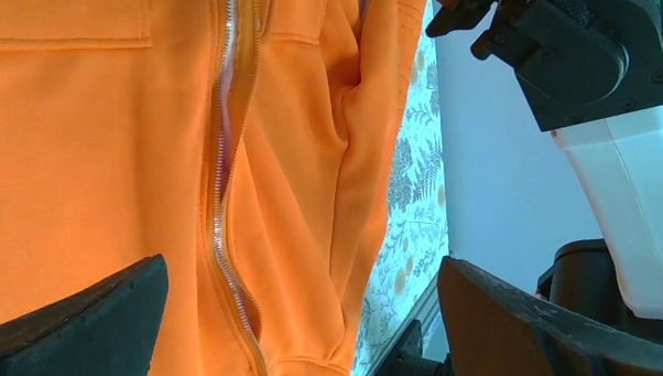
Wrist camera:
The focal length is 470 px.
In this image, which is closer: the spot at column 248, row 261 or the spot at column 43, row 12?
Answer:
The spot at column 43, row 12
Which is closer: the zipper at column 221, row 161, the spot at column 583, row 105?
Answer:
The spot at column 583, row 105
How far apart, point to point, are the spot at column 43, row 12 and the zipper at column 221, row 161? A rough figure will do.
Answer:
Approx. 138 mm
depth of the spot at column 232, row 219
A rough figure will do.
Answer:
Approx. 351 mm
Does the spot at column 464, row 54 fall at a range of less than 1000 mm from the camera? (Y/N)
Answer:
Y
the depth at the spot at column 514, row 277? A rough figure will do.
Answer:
Approx. 868 mm
